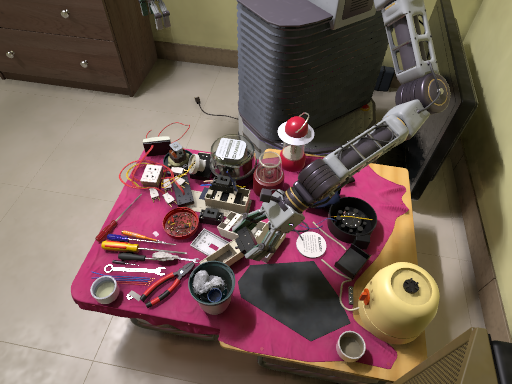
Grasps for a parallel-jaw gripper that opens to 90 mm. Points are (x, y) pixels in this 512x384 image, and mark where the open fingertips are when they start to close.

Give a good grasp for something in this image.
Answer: [[142, 264], [145, 244]]

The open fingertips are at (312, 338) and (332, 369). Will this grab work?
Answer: No

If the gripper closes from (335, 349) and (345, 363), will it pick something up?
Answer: No

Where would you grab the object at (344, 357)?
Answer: [[337, 366], [348, 350]]

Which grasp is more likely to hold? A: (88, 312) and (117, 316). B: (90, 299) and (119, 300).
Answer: B

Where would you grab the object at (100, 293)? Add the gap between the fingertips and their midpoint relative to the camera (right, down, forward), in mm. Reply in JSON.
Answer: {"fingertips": [[92, 303], [122, 282]], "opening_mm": 86, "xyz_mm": [-393, 267, 971]}

